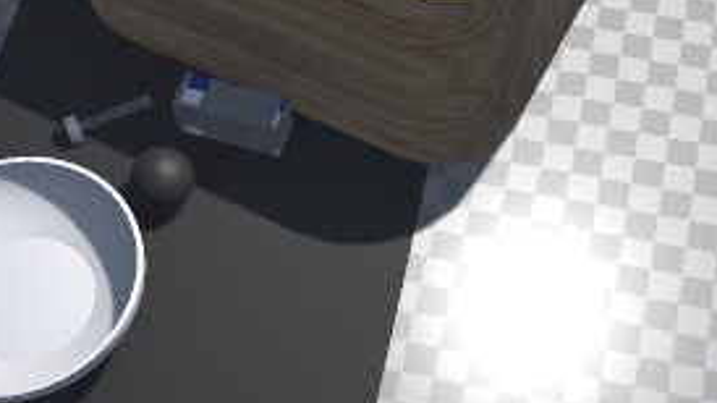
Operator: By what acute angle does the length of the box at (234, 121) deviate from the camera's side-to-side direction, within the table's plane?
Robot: ~18 deg.
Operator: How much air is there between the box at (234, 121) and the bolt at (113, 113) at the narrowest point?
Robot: ~2.3 cm.
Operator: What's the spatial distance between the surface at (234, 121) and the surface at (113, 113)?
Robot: ~9.3 cm.
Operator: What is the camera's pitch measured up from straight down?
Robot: ~29 deg.
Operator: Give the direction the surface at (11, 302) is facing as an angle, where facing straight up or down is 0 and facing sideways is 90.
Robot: ~0 deg.
